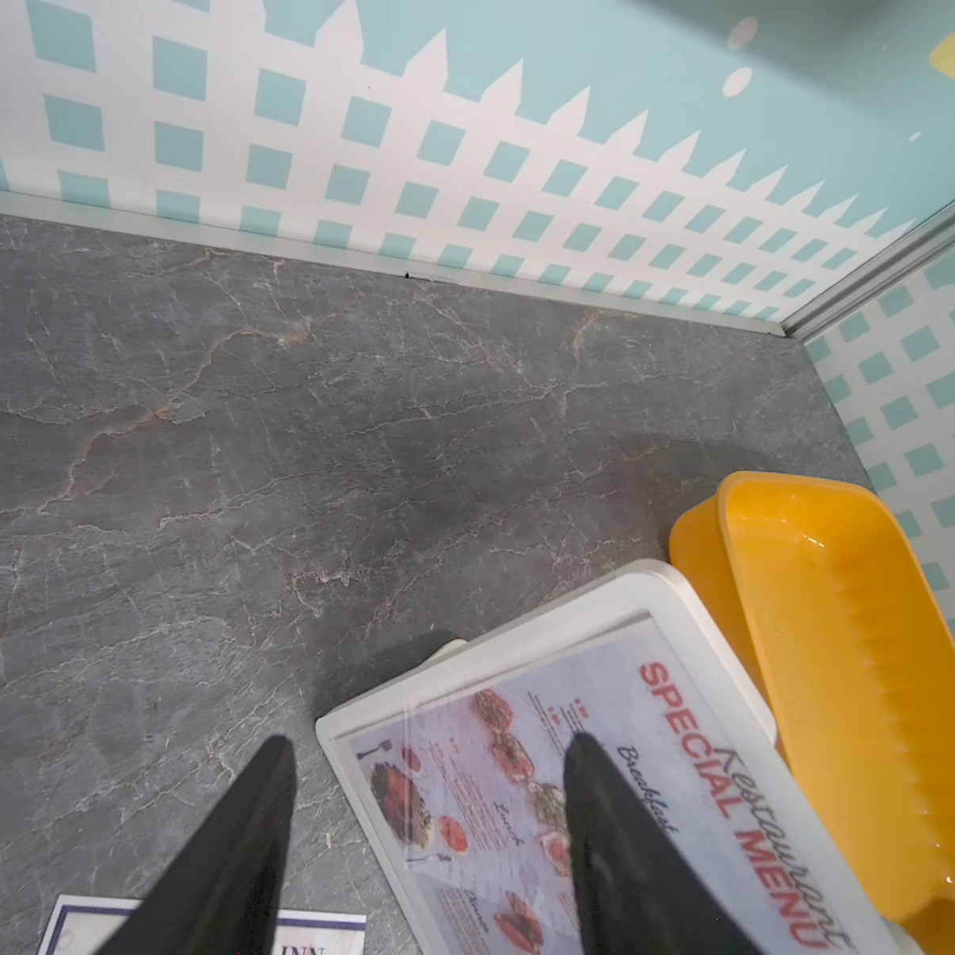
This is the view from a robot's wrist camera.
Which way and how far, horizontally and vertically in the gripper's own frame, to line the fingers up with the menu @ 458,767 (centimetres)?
Right 1.4 centimetres / down 11.4 centimetres
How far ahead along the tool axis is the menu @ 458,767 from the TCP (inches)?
3.1 inches
